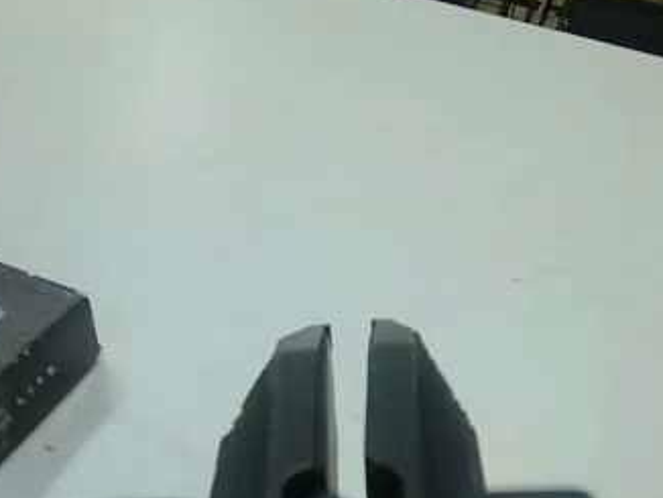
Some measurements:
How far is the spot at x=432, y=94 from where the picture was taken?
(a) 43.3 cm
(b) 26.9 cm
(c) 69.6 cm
a
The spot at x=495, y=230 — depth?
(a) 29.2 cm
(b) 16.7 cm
a
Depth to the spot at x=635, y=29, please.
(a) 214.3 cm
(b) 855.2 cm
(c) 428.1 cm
a
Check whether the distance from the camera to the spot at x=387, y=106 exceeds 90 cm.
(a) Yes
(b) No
b
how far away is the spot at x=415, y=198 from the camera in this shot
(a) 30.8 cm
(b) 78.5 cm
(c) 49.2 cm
a
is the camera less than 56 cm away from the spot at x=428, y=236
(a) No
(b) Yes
b
